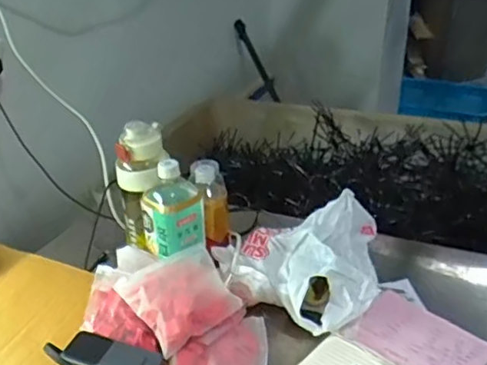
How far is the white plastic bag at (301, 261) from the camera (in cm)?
84.0
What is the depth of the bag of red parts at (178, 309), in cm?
80.4
